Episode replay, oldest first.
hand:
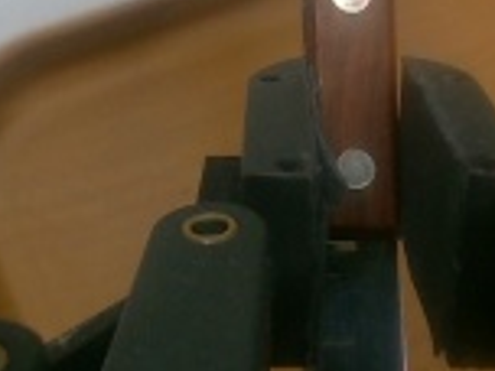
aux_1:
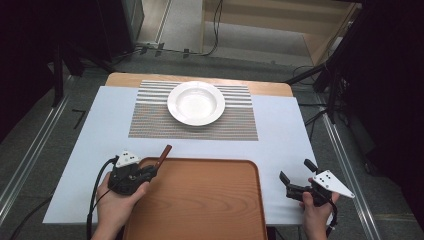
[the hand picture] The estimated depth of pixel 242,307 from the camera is 0.06 metres.
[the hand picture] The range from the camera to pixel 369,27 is 0.10 metres.
